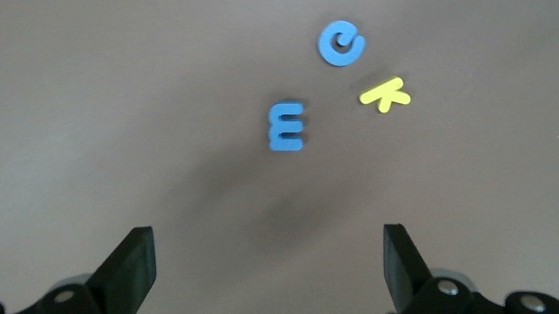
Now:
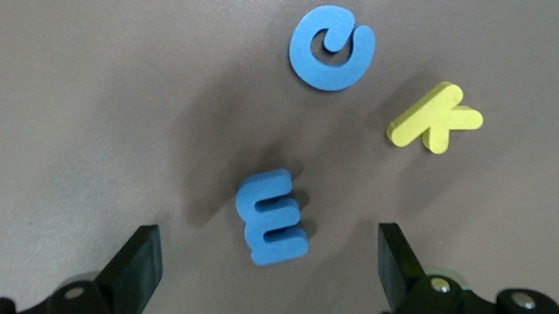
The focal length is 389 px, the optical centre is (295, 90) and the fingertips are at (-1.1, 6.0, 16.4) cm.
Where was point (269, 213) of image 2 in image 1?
[285, 123]
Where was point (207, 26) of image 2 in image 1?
[279, 16]
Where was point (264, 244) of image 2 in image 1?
[279, 139]
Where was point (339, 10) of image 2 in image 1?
[349, 24]
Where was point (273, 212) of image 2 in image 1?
[288, 123]
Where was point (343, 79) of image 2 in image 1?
[343, 60]
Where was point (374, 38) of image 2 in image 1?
[364, 43]
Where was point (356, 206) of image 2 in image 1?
[332, 132]
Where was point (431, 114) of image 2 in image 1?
[383, 90]
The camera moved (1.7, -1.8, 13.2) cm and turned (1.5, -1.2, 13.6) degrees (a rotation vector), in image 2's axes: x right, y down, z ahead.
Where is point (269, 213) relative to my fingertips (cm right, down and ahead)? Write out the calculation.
Match in image 1: (285, 123)
Lens distortion: small
Without the rotation = (285, 123) rotated by (-1.5, 1.2, -13.6) degrees = (302, 134)
Disparity in y = 134 - 213 = -79 px
Pixels from centre = 134 - 90 = 44 px
Depth = (focal length * move down - pixels from centre * move ahead) / disparity = (389 * (-1.8) - 44 * 13.2) / (-79) = (-700.2 - 580.8) / (-79) = -1281 / (-79) = 16.2 cm
Right of the camera = (x - centre x) * depth / focal length = (269 - 295) * 16.2 / 389 = -1.1 cm
Down from the camera = (y - centre y) * depth / focal length = (213 - 90) * 16.2 / 389 = 5.1 cm
From the fingertips = (right, down, depth) - fingertips = (-1.1, 5.1, 16.2) - (-1.1, 6.0, 16.4) = (0.0, -0.9, -0.2) cm
Would closing now pinch that exact spot? yes
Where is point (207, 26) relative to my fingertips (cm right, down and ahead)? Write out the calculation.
Match in image 1: (279, 16)
Lens distortion: small
Without the rotation = (279, 16) rotated by (-1.5, 1.2, -13.6) degrees = (271, 31)
Disparity in x = 271 - 207 = 64 px
Pixels from centre = 271 - 295 = -24 px
Depth = (focal length * move right - pixels from centre * move ahead) / disparity = (389 * 1.7 - (-24) * 13.2) / 64 = (661.3 - (-316.8)) / 64 = 978.1 / 64 = 15.3 cm
Right of the camera = (x - centre x) * depth / focal length = (207 - 295) * 15.3 / 389 = -3.5 cm
Down from the camera = (y - centre y) * depth / focal length = (26 - 90) * 15.3 / 389 = -2.5 cm
From the fingertips = (right, down, depth) - fingertips = (-3.5, -2.5, 15.3) - (-1.1, 6.0, 16.4) = (-2.4, -8.5, -1.1) cm
Would closing now pinch that exact spot? no
